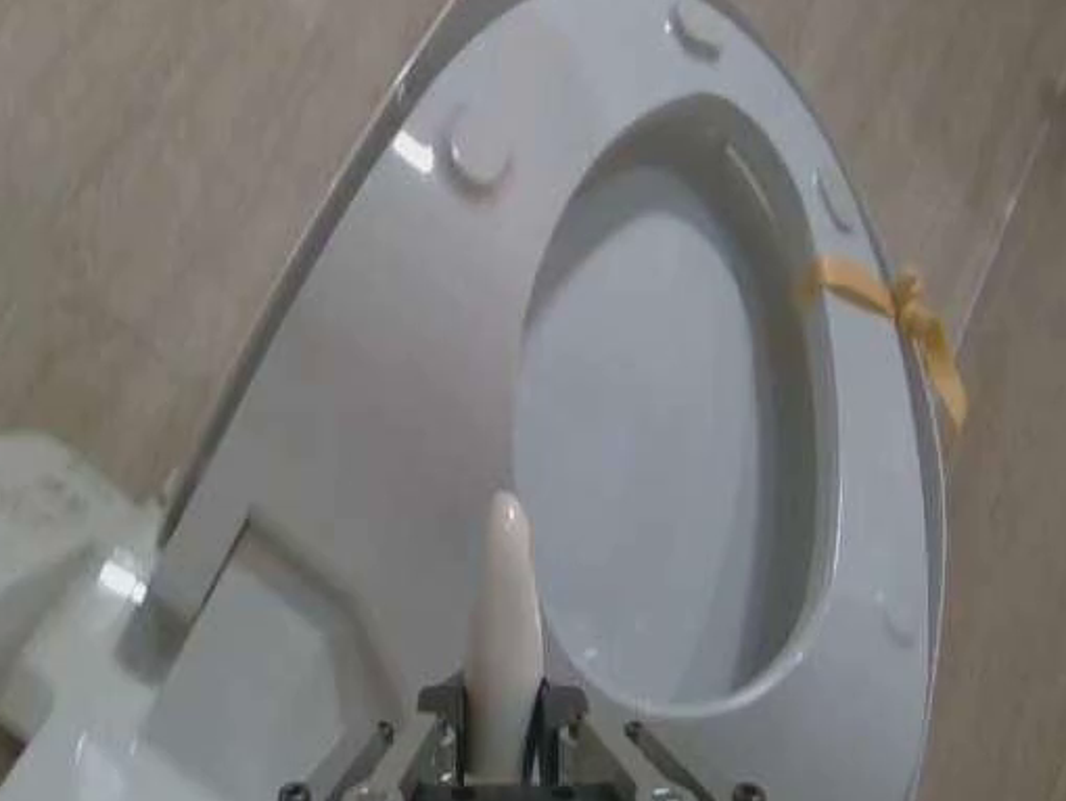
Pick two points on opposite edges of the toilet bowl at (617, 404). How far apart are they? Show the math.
True size ≈ 38.6 cm
Edges: (317, 226), (939, 595)
Size in the image = √((939 − 317)² + (595 − 226)²) = 723 px
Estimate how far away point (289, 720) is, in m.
0.315
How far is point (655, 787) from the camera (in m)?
0.125
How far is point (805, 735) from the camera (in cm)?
33.9
